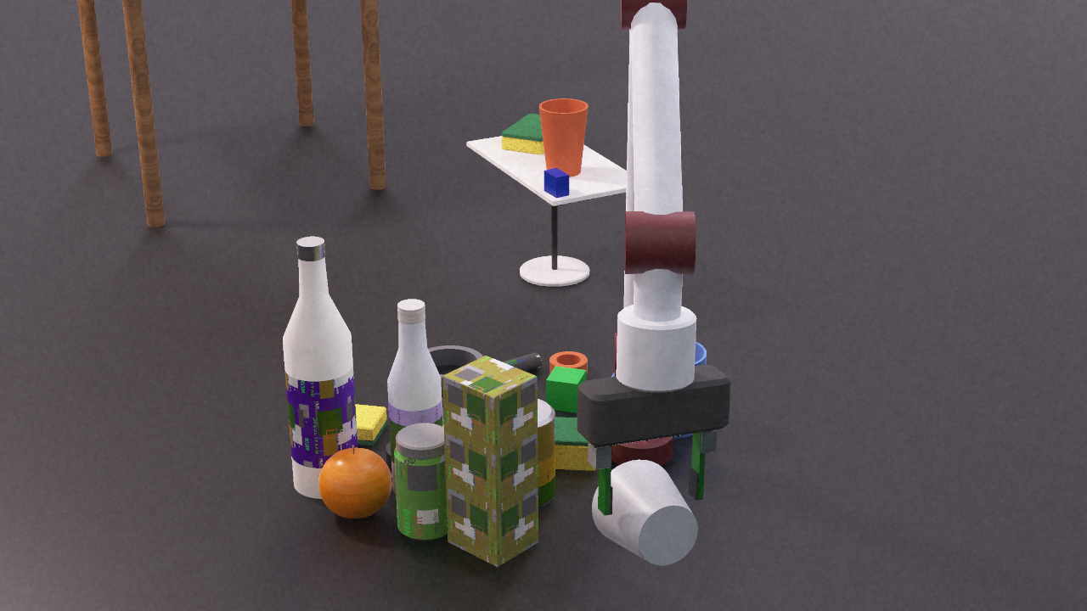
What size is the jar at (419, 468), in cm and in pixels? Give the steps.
Real size ≈ 12.7 cm
Opposite edges: (418, 424), (422, 541)
Size in the image = √((422 − 418)² + (541 − 424)²) = 117 px
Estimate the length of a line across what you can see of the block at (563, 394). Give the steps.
Real size ≈ 5.3 cm
Opposite edges: (561, 410), (567, 368)
Size in the image = √((567 − 561)² + (410 − 368)²) = 42 px
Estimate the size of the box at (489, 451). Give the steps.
Real size ≈ 22.0 cm
Opposite edges: (489, 357), (491, 563)
Size in the image = √((491 − 489)² + (563 − 357)²) = 206 px
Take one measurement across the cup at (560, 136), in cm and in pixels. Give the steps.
Real size ≈ 5.7 cm
Opposite edges: (543, 134), (583, 139)
Size in the image = √((583 − 543)² + (139 − 134)²) = 40 px
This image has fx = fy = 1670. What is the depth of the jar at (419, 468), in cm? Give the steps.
Distance = focal length × real size ÷ size in the image = 1670 × 12.7 ÷ 117 = 181.3 cm
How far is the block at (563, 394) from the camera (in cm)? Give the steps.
Distance = focal length × real size ÷ size in the image = 1670 × 5.3 ÷ 42 = 210.7 cm
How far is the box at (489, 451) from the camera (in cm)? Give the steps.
Distance = focal length × real size ÷ size in the image = 1670 × 22.0 ÷ 206 = 178.3 cm
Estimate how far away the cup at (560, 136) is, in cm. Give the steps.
Distance = focal length × real size ÷ size in the image = 1670 × 5.7 ÷ 40 = 238.0 cm
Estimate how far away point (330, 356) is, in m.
1.83
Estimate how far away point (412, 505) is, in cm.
179.2
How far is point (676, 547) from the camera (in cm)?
161.6
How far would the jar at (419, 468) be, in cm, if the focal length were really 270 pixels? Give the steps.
Distance = focal length × real size ÷ size in the image = 270 × 12.7 ÷ 117 = 29.3 cm
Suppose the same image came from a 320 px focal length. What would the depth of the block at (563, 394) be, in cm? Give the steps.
Distance = focal length × real size ÷ size in the image = 320 × 5.3 ÷ 42 = 40.4 cm
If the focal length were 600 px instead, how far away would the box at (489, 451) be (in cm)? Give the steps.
Distance = focal length × real size ÷ size in the image = 600 × 22.0 ÷ 206 = 64.1 cm
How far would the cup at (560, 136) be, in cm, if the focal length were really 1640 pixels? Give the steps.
Distance = focal length × real size ÷ size in the image = 1640 × 5.7 ÷ 40 = 233.7 cm
